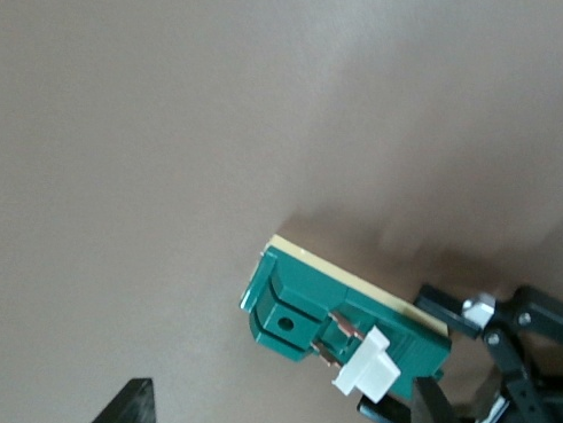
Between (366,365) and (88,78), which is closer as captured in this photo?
(366,365)

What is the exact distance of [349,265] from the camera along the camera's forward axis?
257mm

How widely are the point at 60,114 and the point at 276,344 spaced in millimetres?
186

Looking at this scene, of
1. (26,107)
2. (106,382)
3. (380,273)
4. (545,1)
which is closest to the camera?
(545,1)

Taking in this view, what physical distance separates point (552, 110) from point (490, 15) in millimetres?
54

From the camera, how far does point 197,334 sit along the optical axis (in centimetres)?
30.1

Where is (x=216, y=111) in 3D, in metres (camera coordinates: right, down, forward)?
(-0.036, -0.055, 0.250)

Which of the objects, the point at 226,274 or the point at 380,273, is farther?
the point at 226,274

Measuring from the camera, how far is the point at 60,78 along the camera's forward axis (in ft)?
0.878

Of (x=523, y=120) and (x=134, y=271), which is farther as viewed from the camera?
(x=134, y=271)

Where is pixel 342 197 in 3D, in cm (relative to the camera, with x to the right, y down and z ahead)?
(3.4, -0.7, 24.6)

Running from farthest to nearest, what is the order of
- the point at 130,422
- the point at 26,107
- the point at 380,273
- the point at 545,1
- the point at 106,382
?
the point at 106,382 > the point at 26,107 > the point at 380,273 > the point at 545,1 > the point at 130,422

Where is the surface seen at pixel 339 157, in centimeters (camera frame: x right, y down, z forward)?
(3.2, -2.9, 24.0)

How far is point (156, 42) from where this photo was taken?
0.246 meters

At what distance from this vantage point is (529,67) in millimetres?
204

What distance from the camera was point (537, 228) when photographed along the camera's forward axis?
0.737 feet

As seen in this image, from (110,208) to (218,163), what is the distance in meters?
0.080

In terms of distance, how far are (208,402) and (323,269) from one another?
0.147 m

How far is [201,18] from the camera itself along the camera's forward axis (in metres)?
0.237

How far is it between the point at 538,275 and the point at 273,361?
171 millimetres

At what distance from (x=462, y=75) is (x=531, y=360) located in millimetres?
150

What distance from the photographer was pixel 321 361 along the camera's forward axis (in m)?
0.284

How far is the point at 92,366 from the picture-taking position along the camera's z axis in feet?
1.097
